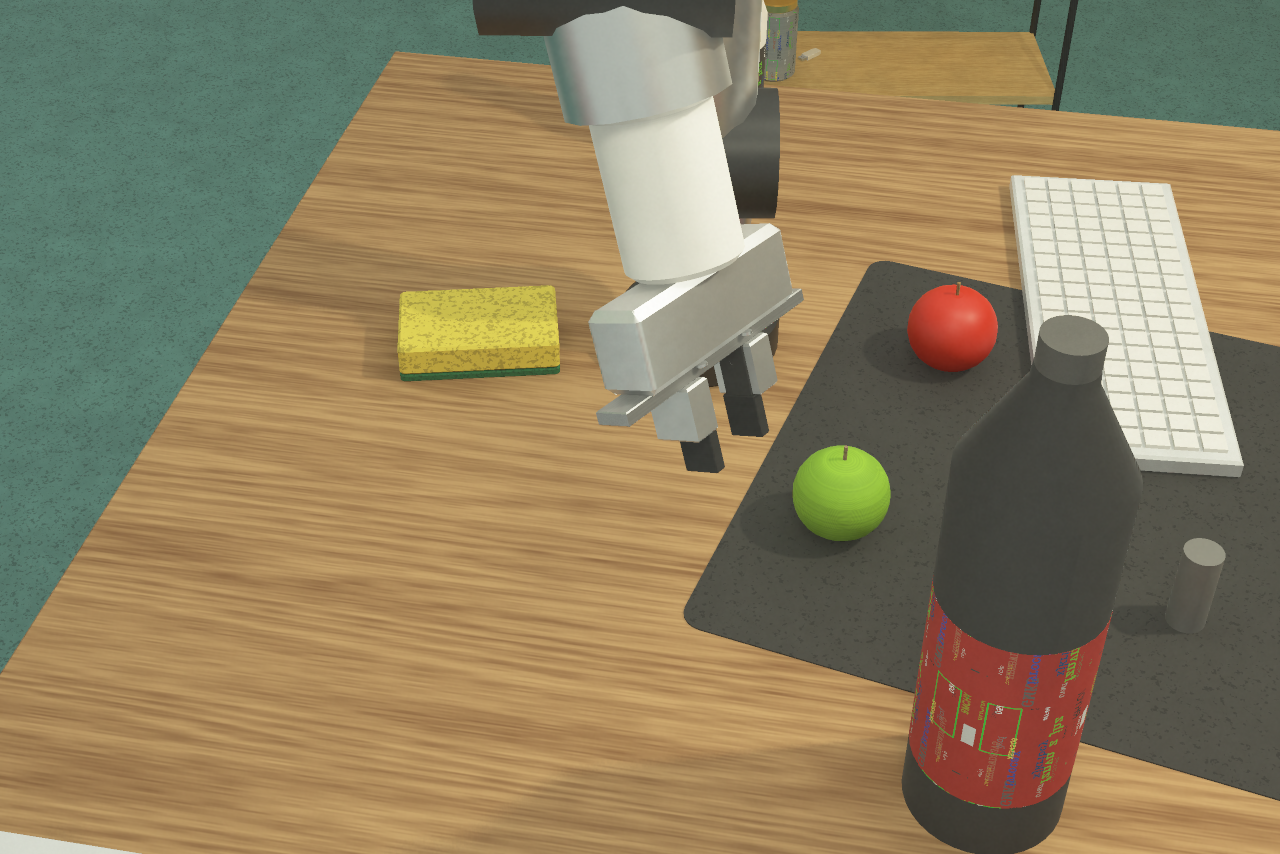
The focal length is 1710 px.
the sponge at (x=478, y=333) depth estimate ... 122.3 cm
nearest pick (the keyboard at (x=1142, y=308), the bottle at (x=1021, y=600)) ... The bottle
est. distance the surface at (x=983, y=828) to the bottle at (x=1021, y=600) ... 16.8 cm
the surface at (x=182, y=749) range from camera ... 96.4 cm
camera-nearest of the surface at (x=1099, y=196) and the surface at (x=1135, y=416) ... The surface at (x=1135, y=416)
depth reading for the surface at (x=519, y=363) ... 122.3 cm
estimated depth of the surface at (x=524, y=617) ... 104.5 cm
depth to the surface at (x=846, y=540) ... 108.0 cm
